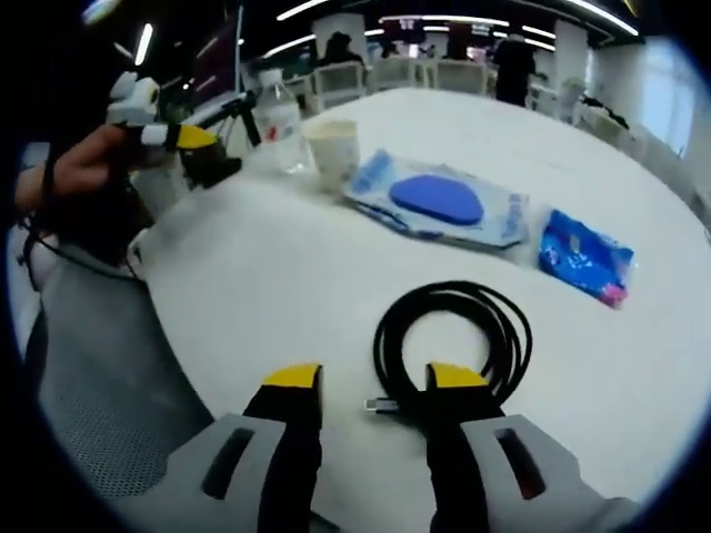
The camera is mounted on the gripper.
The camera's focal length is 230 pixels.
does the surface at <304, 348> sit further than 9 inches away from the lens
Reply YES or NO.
NO

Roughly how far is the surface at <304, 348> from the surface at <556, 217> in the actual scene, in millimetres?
257 millimetres

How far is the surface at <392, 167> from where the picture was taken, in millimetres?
290 millimetres

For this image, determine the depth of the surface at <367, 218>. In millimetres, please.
251 millimetres

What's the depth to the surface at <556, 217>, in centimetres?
17.4 centimetres

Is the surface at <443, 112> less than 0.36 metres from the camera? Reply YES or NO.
NO

